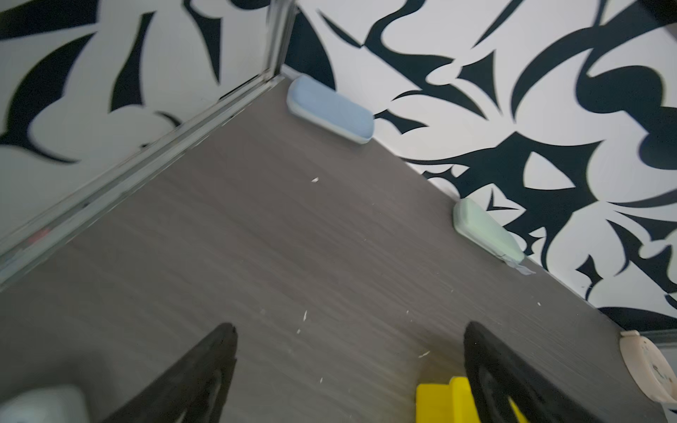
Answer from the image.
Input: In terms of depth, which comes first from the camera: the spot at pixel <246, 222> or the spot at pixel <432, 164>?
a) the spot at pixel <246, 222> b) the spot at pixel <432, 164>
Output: a
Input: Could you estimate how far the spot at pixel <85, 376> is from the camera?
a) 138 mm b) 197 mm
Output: b
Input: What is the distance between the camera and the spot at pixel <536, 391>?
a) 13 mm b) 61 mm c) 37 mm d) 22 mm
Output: b
